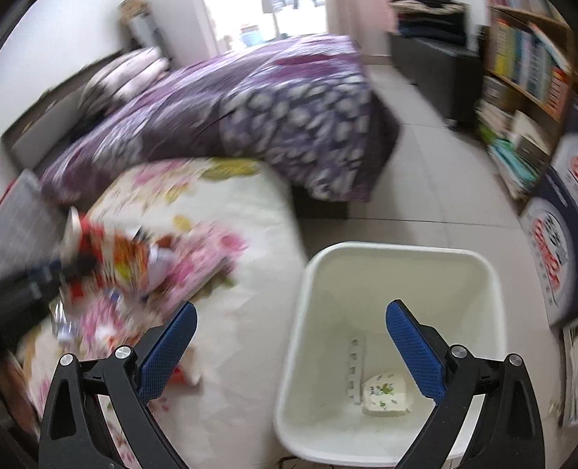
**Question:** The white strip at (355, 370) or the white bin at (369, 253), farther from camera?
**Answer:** the white strip

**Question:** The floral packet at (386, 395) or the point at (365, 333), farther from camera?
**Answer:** the point at (365, 333)

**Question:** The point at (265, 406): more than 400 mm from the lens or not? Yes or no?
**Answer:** no

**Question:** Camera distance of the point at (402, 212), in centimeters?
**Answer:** 58.8 cm

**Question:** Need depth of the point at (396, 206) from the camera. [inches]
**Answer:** 23.8 in

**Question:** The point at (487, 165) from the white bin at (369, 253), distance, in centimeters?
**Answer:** 85.6 cm

